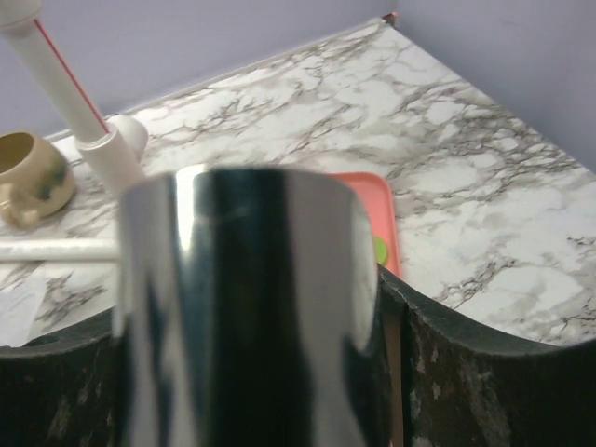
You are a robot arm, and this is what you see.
Question: Measure the spot at pixel x=328, y=50 to the spot at pixel x=263, y=290, straight line. Give it in cm. No need to be exact. Return JSON.
Answer: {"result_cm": 64}

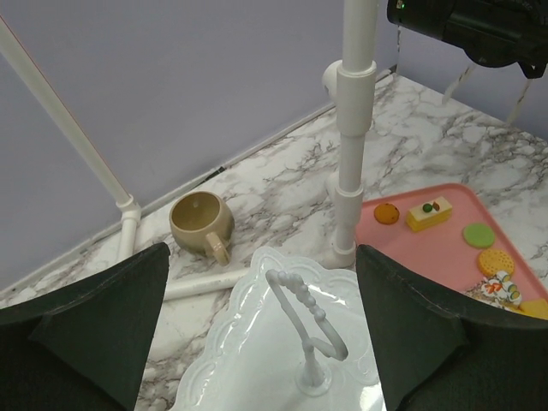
Question: Measure the spot at pixel x=211, y=74 to the spot at pixel x=384, y=230, straight line. Give it in cm. No need to be exact. Return JSON.
Answer: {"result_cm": 41}

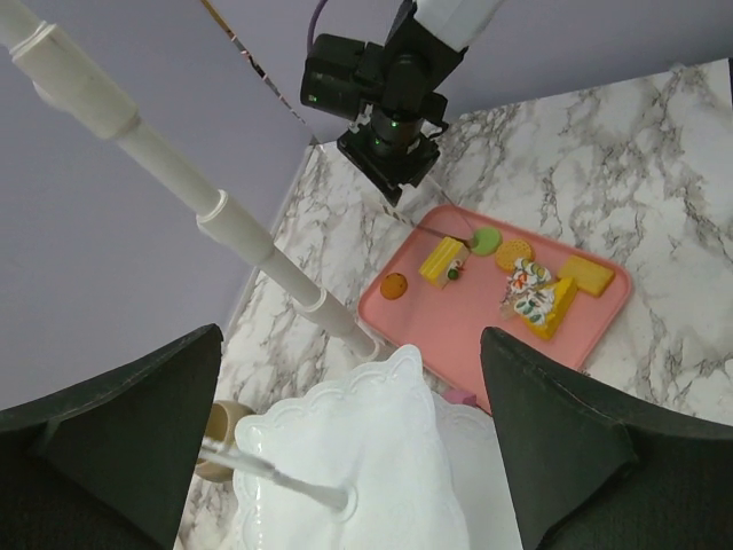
Question: Measure the spot at pixel x=504, y=141 to the spot at pixel x=325, y=83, straight line. Give it in cm. No need to be exact. Return JSON.
Answer: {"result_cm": 38}

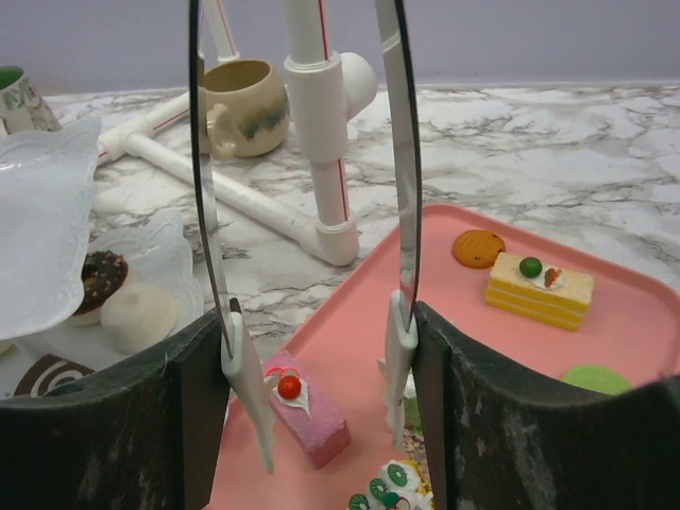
Question: Measure the spot at pixel x=335, y=171 to the spot at pixel x=65, y=33, straight line. Give it in cm. No need to be exact. Return JSON.
Answer: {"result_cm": 65}

